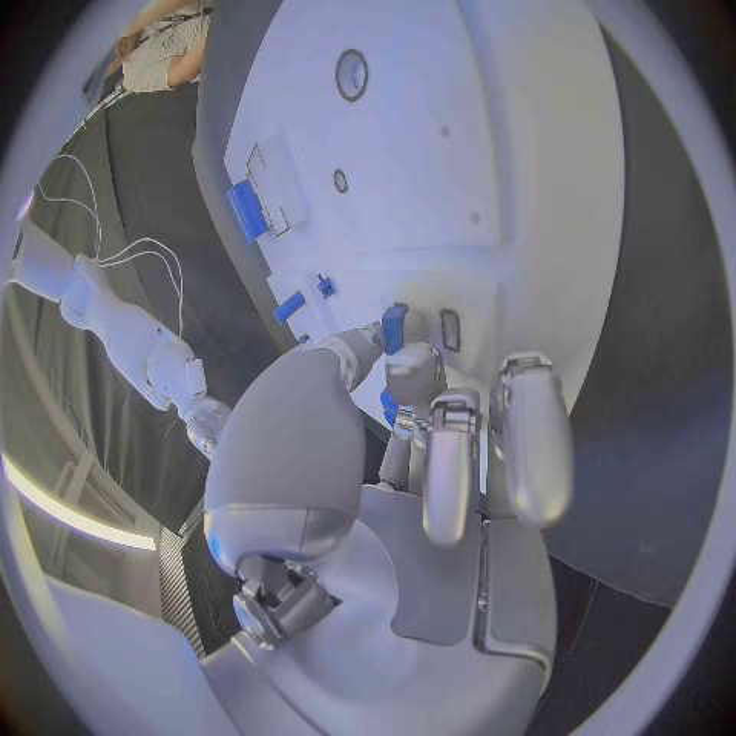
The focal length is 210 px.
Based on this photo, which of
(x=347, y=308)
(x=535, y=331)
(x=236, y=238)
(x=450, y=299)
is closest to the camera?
(x=535, y=331)

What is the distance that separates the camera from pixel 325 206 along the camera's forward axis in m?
0.131

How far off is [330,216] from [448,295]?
98 mm

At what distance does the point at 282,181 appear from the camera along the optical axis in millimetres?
135

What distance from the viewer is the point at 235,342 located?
3.257 feet

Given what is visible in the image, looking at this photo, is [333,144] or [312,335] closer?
[333,144]

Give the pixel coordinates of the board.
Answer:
(489, 140)

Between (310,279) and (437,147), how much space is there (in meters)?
0.171

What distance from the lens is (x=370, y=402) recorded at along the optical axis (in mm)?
318

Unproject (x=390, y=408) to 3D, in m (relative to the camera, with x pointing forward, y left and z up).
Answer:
(0.224, -0.021, -0.032)

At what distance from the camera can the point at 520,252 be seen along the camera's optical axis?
0.227 feet

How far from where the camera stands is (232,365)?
1.015 metres

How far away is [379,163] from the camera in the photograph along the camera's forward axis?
8.3 cm

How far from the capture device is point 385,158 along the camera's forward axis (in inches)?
3.15

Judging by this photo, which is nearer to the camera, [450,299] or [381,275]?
[450,299]

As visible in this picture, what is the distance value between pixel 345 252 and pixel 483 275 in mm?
103

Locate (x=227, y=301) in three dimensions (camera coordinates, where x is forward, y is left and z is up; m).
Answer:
(0.893, 0.735, 0.292)

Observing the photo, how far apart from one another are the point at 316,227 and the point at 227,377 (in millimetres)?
1153
